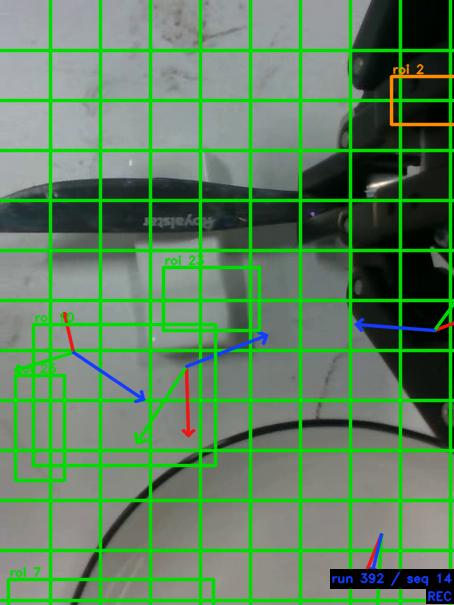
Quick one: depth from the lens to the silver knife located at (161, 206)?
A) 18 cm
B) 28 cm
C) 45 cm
A
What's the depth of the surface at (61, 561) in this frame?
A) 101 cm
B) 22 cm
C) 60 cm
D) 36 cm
B
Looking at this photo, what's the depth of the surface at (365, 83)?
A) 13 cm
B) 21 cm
A
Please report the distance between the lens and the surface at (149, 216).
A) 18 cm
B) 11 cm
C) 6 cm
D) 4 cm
A
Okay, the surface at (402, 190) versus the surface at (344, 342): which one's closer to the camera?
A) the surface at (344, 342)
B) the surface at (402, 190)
B
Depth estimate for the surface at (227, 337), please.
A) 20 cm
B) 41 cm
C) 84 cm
A
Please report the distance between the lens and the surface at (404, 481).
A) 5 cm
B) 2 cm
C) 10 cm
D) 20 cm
D
